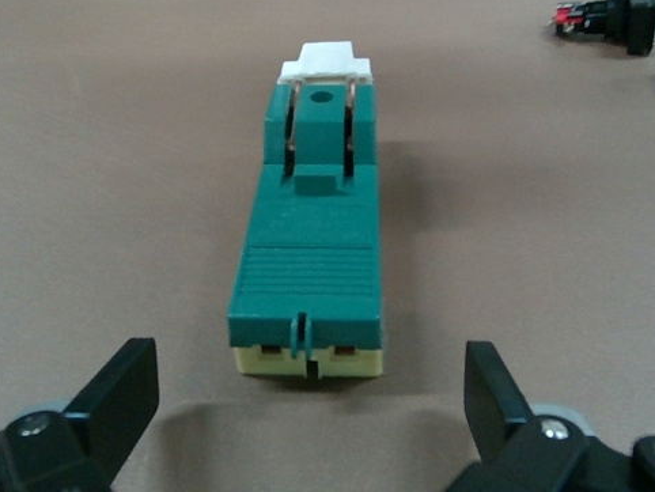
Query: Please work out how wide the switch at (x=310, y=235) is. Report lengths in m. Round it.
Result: Best guess: 0.04 metres.
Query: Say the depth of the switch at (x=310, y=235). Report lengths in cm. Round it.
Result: I'd say 17 centimetres.
